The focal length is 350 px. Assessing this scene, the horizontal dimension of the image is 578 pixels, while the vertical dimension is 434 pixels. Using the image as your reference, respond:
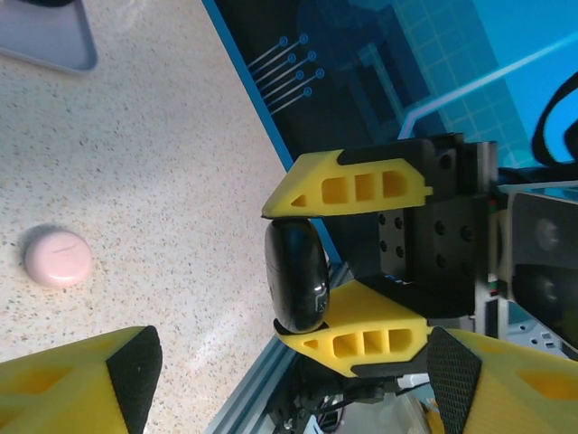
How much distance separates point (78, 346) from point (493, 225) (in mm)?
150

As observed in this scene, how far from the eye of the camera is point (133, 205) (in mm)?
385

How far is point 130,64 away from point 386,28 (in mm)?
438

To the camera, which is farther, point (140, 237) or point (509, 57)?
point (509, 57)

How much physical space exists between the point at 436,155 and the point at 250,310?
39.0cm

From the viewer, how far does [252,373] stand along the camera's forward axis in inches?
17.49

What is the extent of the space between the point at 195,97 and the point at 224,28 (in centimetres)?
27.6

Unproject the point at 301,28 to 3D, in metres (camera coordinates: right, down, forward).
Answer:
(0.024, -0.365, 0.680)

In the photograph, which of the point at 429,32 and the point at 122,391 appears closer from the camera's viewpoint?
the point at 122,391

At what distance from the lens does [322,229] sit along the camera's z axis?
779 millimetres

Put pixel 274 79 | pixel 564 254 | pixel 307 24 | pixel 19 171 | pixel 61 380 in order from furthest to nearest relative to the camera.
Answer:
pixel 274 79 > pixel 307 24 > pixel 19 171 > pixel 564 254 > pixel 61 380

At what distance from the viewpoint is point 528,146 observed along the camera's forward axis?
59.3 centimetres

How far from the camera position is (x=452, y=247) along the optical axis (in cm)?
15.7

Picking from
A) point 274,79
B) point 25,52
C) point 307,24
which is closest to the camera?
point 25,52

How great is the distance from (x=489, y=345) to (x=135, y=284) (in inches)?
13.53

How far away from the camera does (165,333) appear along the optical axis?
36.3 centimetres

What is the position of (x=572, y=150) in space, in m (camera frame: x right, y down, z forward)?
(0.140, -0.033, 0.172)

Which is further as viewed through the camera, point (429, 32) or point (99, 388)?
point (429, 32)

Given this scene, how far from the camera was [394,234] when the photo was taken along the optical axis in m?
0.195

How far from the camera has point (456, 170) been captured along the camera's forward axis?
0.156m

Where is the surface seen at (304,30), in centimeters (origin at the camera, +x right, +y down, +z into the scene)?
(3.1, -36.1, 67.8)

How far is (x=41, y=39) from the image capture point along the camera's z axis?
0.359 m

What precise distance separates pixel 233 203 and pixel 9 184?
0.283 m
